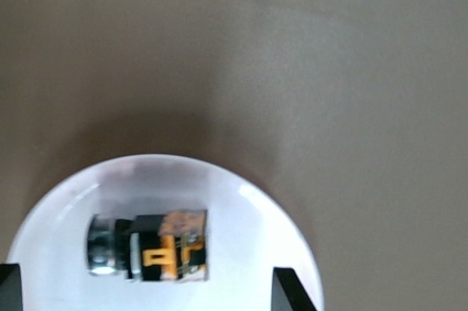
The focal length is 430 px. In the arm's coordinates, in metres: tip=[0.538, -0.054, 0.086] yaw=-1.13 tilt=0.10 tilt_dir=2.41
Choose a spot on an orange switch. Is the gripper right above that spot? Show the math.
Orange switch: pixel (150, 245)
Where the gripper would land: (171, 206)
Gap right in the image ≈ -0.009 m
Gap up in the image ≈ -0.014 m
Image right, in the arm's axes = (cos(yaw), sin(yaw)) = (cos(-1.13), sin(-1.13)) = (0.427, -0.904)
Image up, in the arm's axes = (-sin(yaw), cos(yaw)) = (0.904, 0.427)
Move = gap right × image right + gap up × image up = -0.009 × (0.427, -0.904) + (-0.014) × (0.904, 0.427) = (-0.016, 0.002) m
Goal = tip + move = (0.538, -0.054) + (-0.016, 0.002) = (0.522, -0.052) m
Distance to move = √((-0.016)² + 0.002²) = 0.016 m
Lined up (within 0.02 m)? 0.016 < 0.02, so yes
